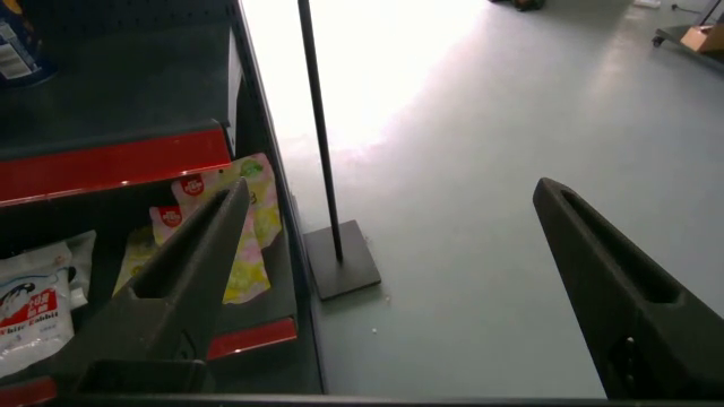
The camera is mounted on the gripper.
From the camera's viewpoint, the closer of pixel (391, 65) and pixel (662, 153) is pixel (662, 153).
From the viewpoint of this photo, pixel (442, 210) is 1.6 meters away.
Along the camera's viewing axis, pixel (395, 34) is 2.6 meters out.
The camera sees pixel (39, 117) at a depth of 0.4 meters.
